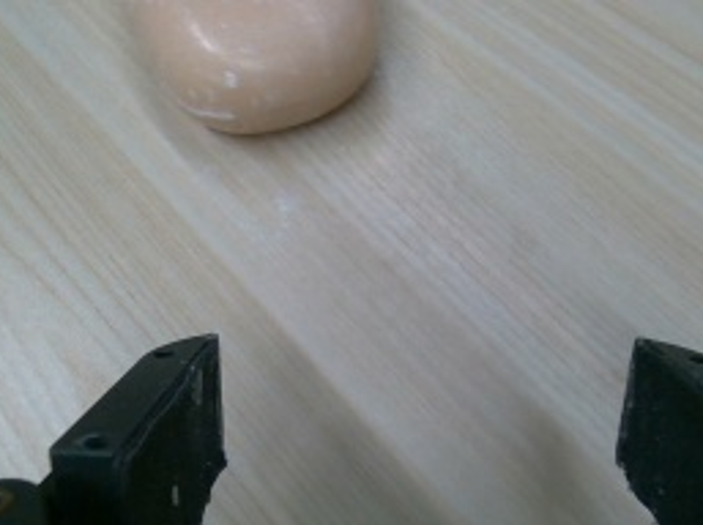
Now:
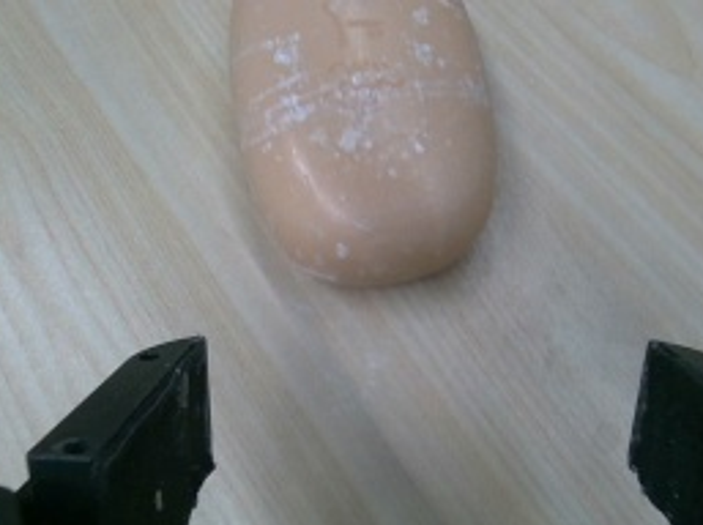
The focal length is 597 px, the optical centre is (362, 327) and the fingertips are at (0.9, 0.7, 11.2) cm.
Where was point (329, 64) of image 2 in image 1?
out of view
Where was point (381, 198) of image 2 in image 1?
[262, 20]
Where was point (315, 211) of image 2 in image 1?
[200, 44]
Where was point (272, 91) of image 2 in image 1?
out of view
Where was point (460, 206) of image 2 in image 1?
[340, 23]
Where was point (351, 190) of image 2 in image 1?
[231, 16]
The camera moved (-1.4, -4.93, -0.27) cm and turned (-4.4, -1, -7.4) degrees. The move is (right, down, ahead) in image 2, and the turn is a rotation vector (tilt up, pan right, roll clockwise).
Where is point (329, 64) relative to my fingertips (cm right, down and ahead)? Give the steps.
Same point in image 1: out of view, so can't triangulate
Depth: about 12.8 cm
Right of the camera = (x - centre x) * depth / focal length = (329 - 362) * 12.8 / 597 = -0.7 cm
Down from the camera = (y - centre y) * depth / focal length = (64 - 327) * 12.8 / 597 = -5.6 cm
From the fingertips = (right, down, depth) - fingertips = (-0.7, -5.6, 12.8) - (0.9, 0.7, 11.2) = (-1.6, -6.3, 1.6) cm
If I closed now, would that point be between the fingertips? no
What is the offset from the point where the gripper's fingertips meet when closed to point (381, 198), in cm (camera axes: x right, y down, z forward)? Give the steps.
Same point in image 1: (262, 20)
Lens distortion: small
Without the rotation = (262, 20) rotated by (4.4, 1, 7.4) degrees = (313, -50)
Disparity in y = -50 - 198 = -248 px
Pixels from centre = -50 - 327 = -377 px
Depth = (focal length * move down - pixels from centre * move ahead) / disparity = (597 * (-4.93) - (-377) * (-0.27)) / (-248) = (-2943.21 - 101.79) / (-248) = -3045 / (-248) = 12.3 cm
Right of the camera = (x - centre x) * depth / focal length = (381 - 362) * 12.3 / 597 = 0.4 cm
Down from the camera = (y - centre y) * depth / focal length = (198 - 327) * 12.3 / 597 = -2.7 cm
From the fingertips = (right, down, depth) - fingertips = (0.4, -2.7, 12.3) - (0.9, 0.7, 11.2) = (-0.5, -3.4, 1.1) cm
If I closed now, would that point be between the fingertips? no
